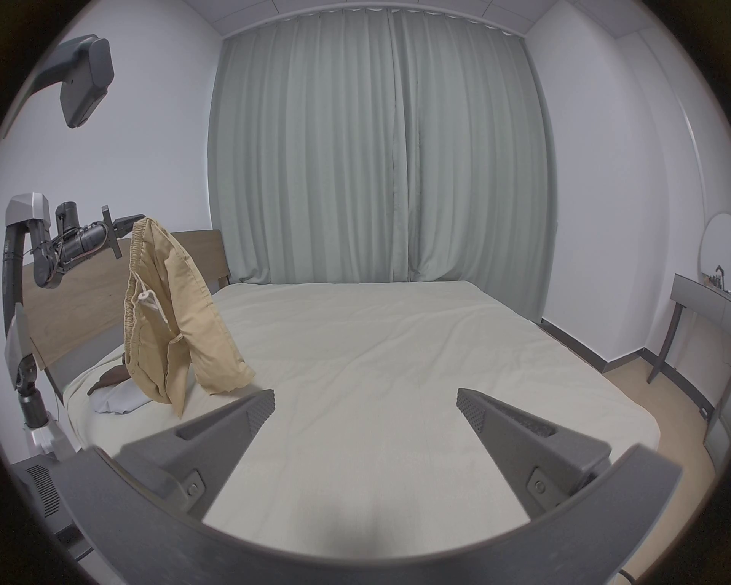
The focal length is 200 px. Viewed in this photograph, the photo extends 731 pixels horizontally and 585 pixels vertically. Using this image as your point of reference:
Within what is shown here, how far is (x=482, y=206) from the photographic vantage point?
1.22 m

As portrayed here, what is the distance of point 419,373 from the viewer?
0.51 metres

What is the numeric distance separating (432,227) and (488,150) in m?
0.74

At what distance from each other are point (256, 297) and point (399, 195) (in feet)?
3.80

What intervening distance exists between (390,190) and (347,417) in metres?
1.34

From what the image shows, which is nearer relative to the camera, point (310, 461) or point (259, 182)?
point (310, 461)

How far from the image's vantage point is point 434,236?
1.34 meters

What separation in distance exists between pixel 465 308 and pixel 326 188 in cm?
117.7

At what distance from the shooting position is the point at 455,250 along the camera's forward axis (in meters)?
1.33

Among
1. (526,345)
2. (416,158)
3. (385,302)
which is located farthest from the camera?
(416,158)

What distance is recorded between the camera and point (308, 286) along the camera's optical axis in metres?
1.39

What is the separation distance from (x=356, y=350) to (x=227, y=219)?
1466mm

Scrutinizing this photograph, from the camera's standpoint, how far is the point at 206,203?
1.25 metres

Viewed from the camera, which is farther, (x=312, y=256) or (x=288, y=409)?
(x=312, y=256)

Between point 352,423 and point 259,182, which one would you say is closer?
point 352,423

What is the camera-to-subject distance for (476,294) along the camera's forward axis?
1129mm

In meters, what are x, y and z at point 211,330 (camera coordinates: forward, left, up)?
(0.365, 0.339, -0.084)

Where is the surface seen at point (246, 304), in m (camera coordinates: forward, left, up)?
(1.046, 0.693, -0.068)

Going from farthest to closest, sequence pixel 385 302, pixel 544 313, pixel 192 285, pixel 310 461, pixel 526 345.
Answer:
pixel 544 313
pixel 385 302
pixel 526 345
pixel 192 285
pixel 310 461

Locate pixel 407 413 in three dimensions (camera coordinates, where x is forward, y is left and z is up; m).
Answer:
(0.383, -0.093, -0.262)

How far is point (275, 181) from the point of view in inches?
50.07

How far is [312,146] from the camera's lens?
118.9 cm

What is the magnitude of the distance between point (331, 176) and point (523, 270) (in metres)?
1.64
